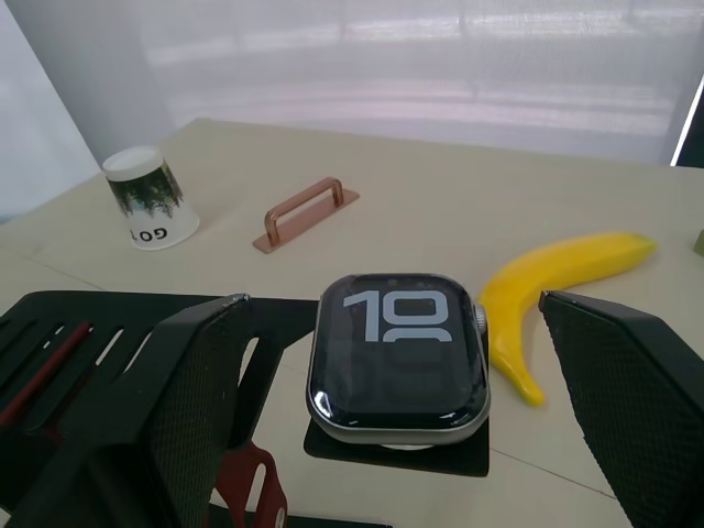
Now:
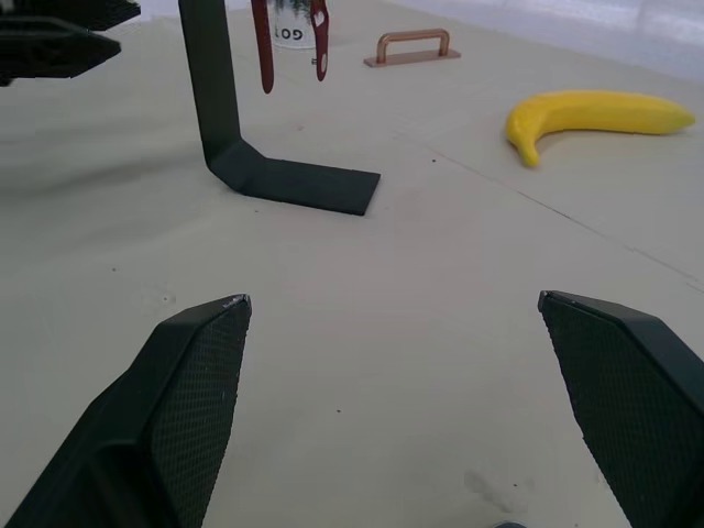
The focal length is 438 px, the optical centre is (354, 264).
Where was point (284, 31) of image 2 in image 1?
[143, 234]
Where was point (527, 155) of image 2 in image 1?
[529, 396]
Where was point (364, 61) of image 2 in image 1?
[254, 244]
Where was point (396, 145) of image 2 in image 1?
hidden
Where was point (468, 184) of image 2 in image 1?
[485, 487]
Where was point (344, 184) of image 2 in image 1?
out of view
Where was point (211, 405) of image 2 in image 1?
on the gripper
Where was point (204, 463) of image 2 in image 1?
on the gripper
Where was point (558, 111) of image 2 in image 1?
[526, 298]
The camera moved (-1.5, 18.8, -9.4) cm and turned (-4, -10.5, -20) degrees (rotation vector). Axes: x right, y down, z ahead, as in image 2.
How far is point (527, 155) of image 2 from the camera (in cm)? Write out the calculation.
Same point in image 1: (529, 396)
Lens distortion: small
Corrected for the turn = (529, 396) rotated by (4, 10.5, 20) degrees = (567, 442)
Parallax in y = 442 - 155 = 287 px
Pixels from centre = 442 - 264 = 178 px
Depth = (focal length × move down - pixels from centre × move ahead) / parallax = (438 × 18.8 - 178 × (-9.4)) / 287 = (8234.4 - (-1673.2)) / 287 = 9907.6 / 287 = 34.5 cm
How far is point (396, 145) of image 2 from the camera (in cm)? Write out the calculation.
Same point in image 1: hidden, so can't triangulate
Depth by eye ≈ 37.0 cm
